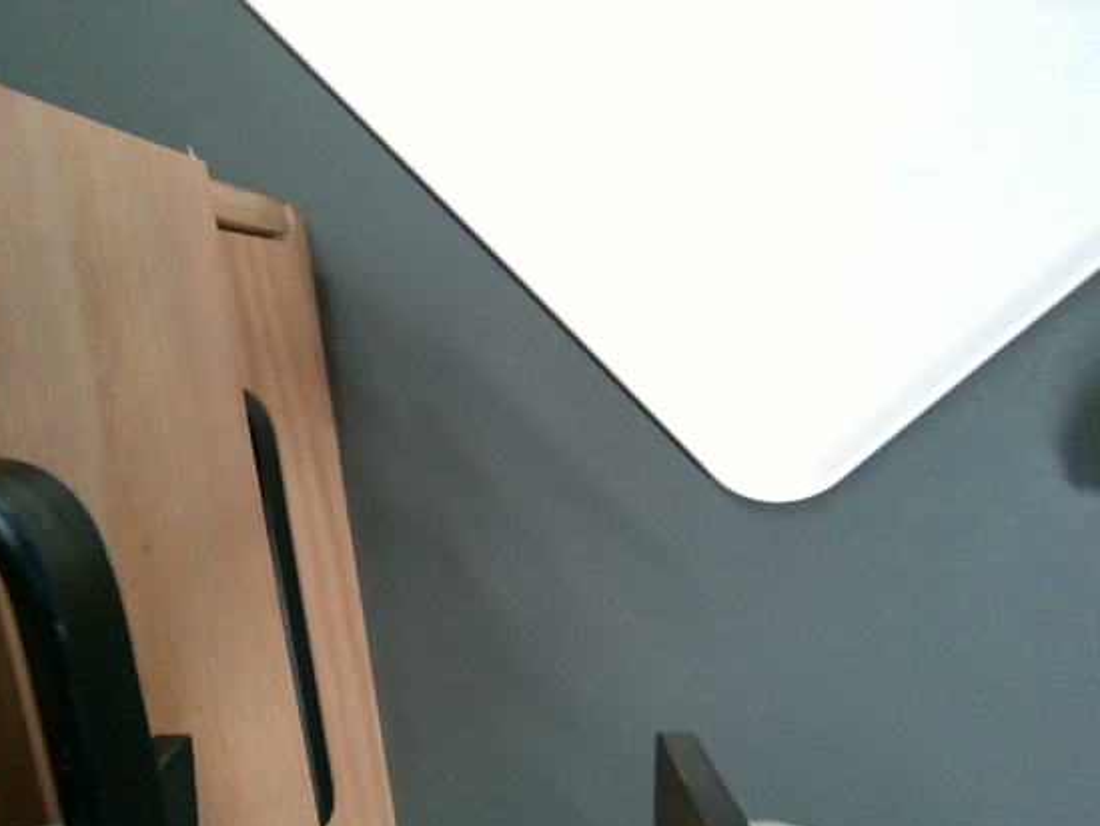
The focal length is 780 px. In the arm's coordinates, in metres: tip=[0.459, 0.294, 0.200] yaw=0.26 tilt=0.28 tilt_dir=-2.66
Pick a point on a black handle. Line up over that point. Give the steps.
Black handle: at (69, 622)
Going straight down, the gripper lands at: (574, 509)
Gap right in the image ≈ -0.029 m
Gap up in the image ≈ 0.045 m (as if seen from straight overhead; perspective puts the point's pixel below the landing spot)
Image right, in the arm's axes = (cos(yaw), sin(yaw)) = (cos(0.26), sin(0.26)) = (0.966, 0.257)
Image up, in the arm's axes = (-sin(yaw), cos(yaw)) = (-0.257, 0.966)
Move = gap right × image right + gap up × image up = -0.029 × (0.966, 0.257) + 0.045 × (-0.257, 0.966) = (-0.040, 0.036) m
New position = tip + move = (0.459, 0.294) + (-0.040, 0.036) = (0.419, 0.330) m
Length of the move = √((-0.040)² + 0.036²) = 0.054 m
Lined up before moving (within 0.02 m)? 0.054 ≥ 0.02, so no
